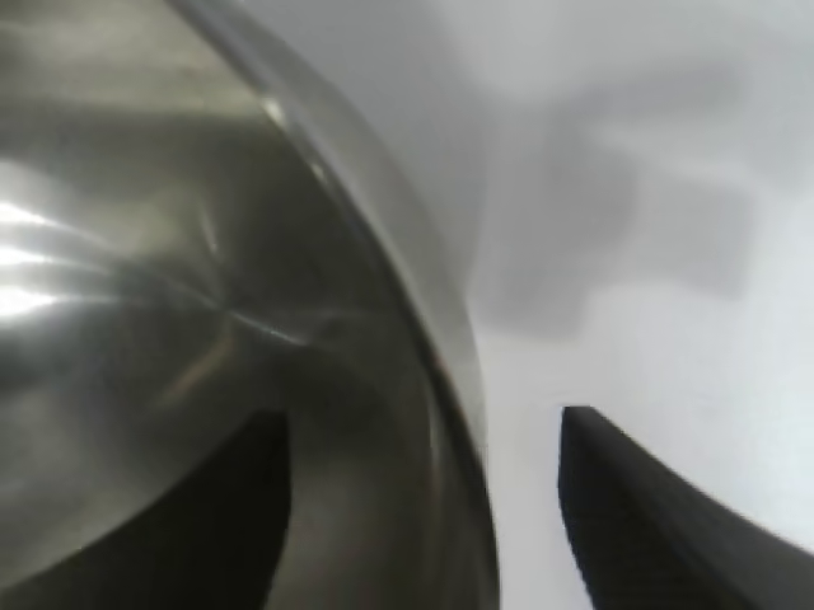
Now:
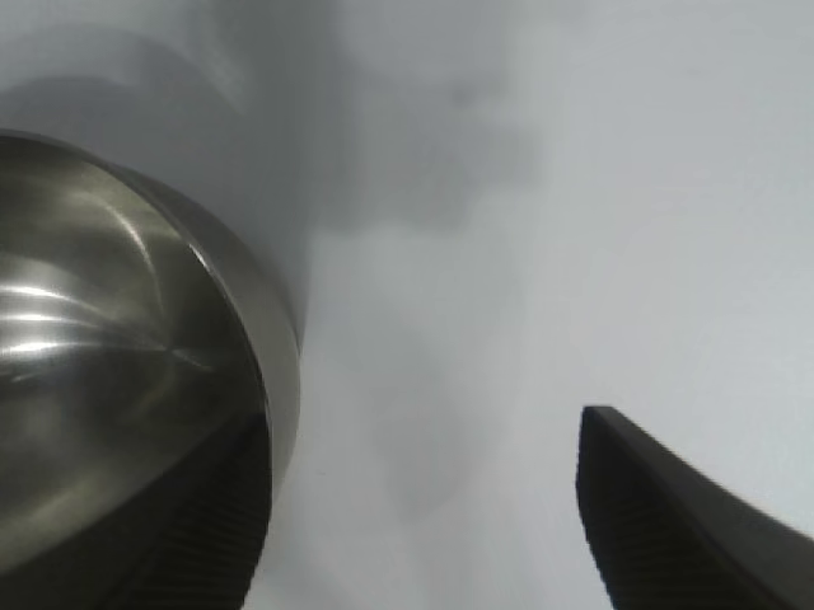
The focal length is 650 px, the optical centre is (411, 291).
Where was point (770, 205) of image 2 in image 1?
out of view
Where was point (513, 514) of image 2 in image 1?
out of view
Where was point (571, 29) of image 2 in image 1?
out of view
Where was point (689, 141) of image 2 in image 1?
out of view
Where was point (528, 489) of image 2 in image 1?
out of view
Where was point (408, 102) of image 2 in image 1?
out of view
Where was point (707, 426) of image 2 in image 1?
out of view
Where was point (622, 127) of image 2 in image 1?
out of view
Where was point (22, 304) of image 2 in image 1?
out of view
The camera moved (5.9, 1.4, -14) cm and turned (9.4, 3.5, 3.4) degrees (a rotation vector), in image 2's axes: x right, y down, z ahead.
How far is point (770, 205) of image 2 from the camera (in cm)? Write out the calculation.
In image 1: out of view, so can't triangulate
Estimated depth ≈ 26.4 cm
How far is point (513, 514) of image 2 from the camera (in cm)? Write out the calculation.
In image 1: out of view, so can't triangulate
Estimated depth ≈ 29.9 cm
